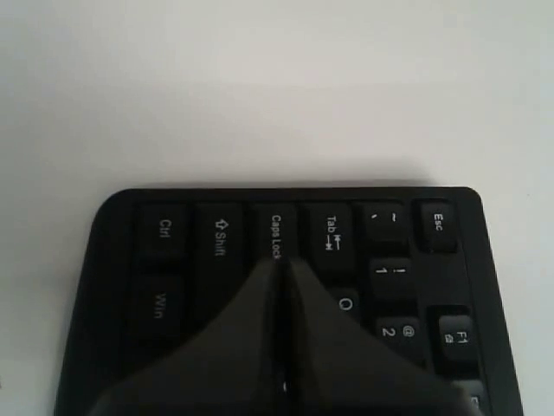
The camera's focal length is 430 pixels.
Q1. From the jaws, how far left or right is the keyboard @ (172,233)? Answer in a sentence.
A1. Seen from the wrist camera, the keyboard @ (172,233) is offset from the fingertips by 36 millimetres left.

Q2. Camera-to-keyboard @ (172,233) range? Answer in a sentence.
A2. The keyboard @ (172,233) lies at roughly 143 millimetres from the camera.

